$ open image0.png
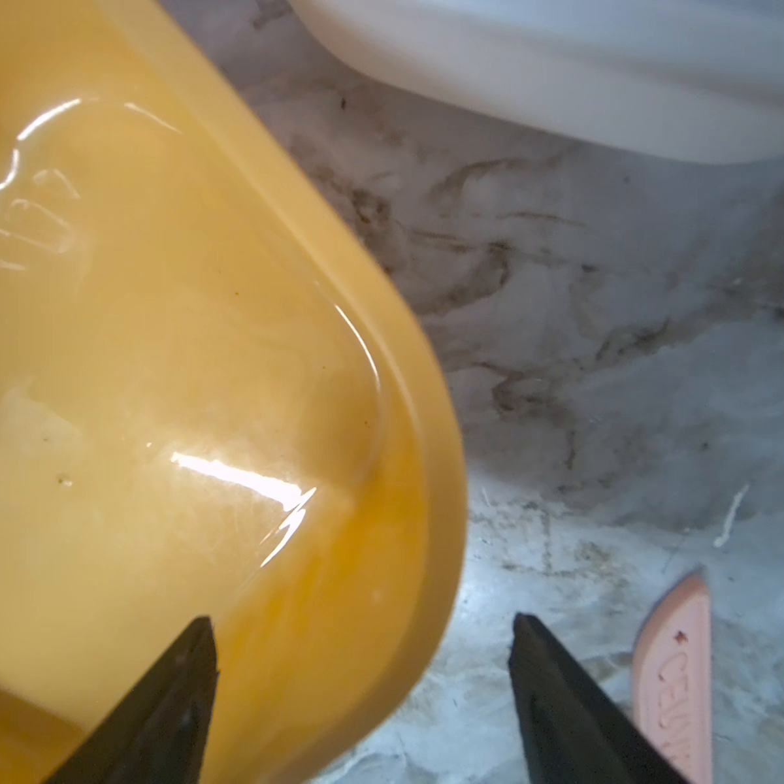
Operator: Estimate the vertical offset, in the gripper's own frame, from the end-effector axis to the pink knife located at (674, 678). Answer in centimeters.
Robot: down by 3.9 centimetres
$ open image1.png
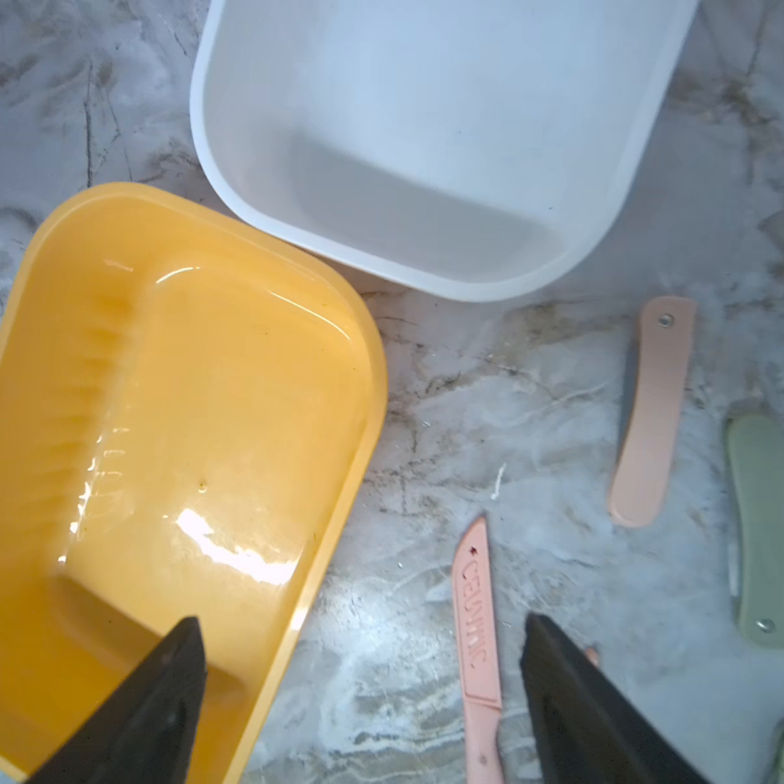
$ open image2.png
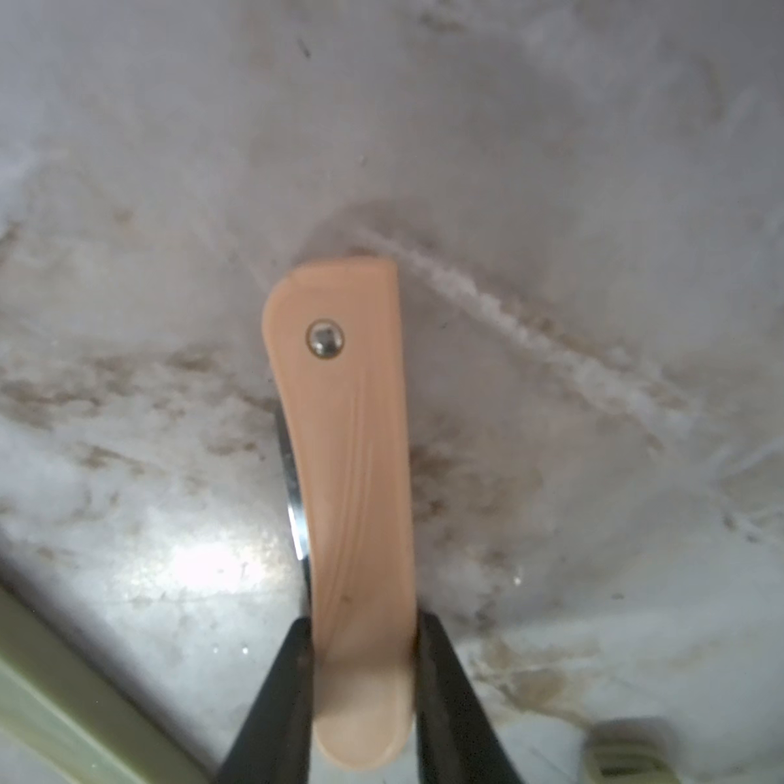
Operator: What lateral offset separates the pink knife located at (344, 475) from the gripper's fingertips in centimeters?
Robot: left by 0.4 centimetres
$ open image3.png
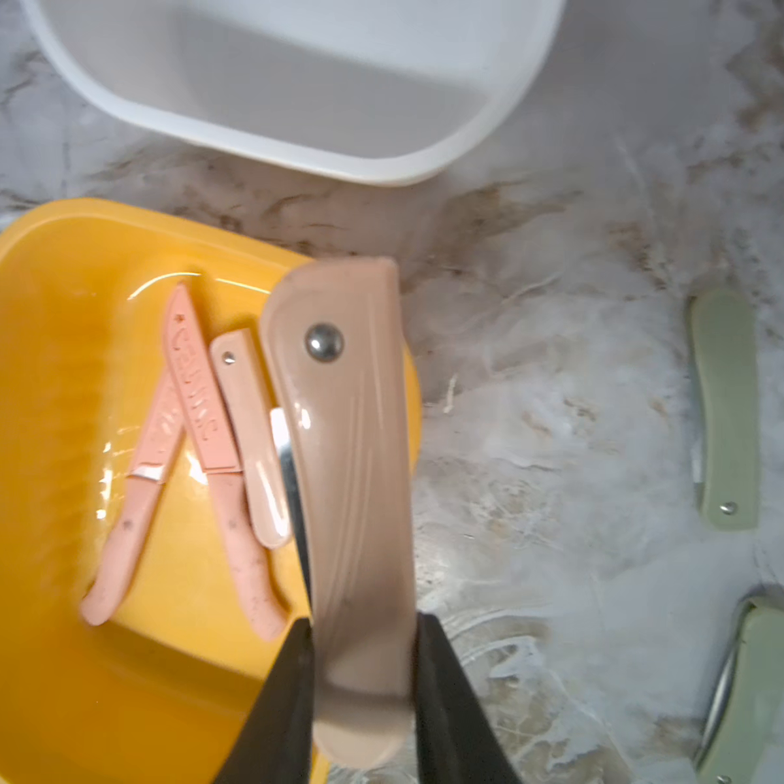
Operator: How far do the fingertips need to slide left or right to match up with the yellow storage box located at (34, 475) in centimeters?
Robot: left by 15.1 centimetres
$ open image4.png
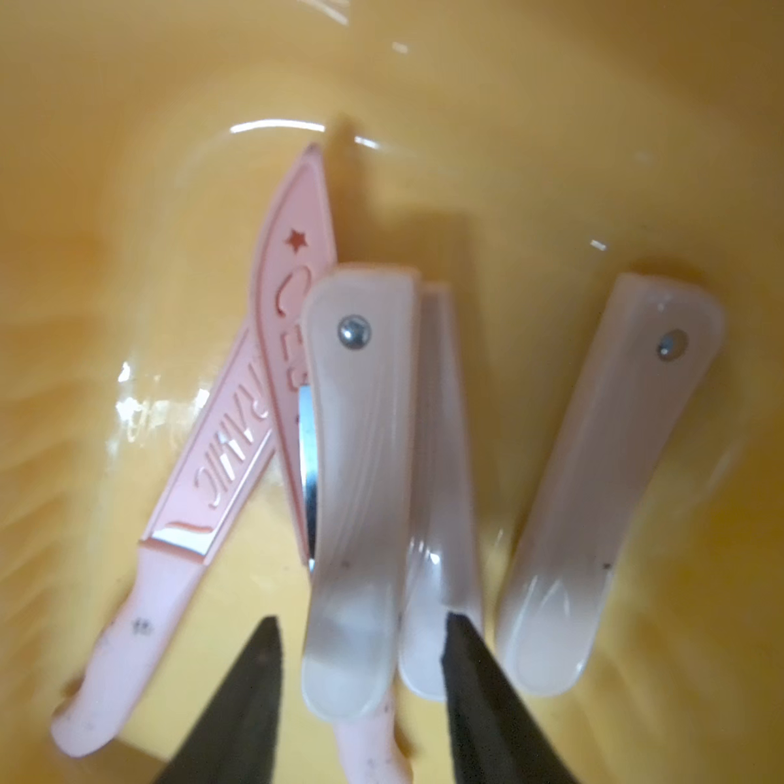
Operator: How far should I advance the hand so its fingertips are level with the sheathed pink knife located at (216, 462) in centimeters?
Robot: about 2.3 centimetres
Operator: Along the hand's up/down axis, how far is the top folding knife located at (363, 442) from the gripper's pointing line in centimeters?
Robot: up by 4.5 centimetres
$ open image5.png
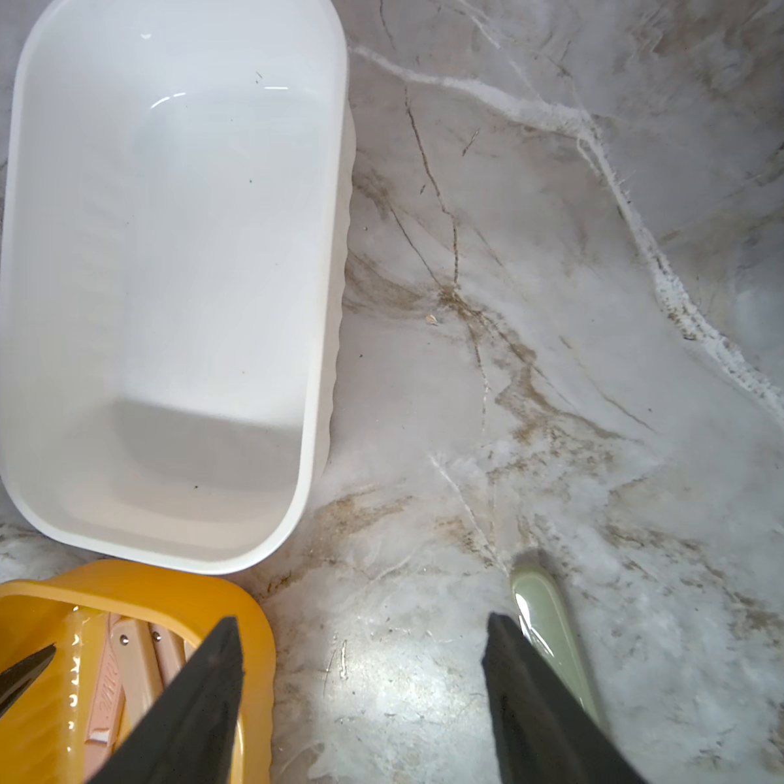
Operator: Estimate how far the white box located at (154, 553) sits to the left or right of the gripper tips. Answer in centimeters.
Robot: left by 9.6 centimetres
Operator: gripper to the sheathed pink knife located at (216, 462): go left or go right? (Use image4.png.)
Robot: left
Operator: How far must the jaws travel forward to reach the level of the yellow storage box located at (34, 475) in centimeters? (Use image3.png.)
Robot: about 9.7 centimetres
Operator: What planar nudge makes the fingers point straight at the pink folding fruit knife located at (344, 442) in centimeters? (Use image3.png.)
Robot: left by 0.4 centimetres and up by 4.8 centimetres
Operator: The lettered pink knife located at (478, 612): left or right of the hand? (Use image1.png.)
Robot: right
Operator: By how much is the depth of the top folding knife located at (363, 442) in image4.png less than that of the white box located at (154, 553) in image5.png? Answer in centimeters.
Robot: 11.8 centimetres
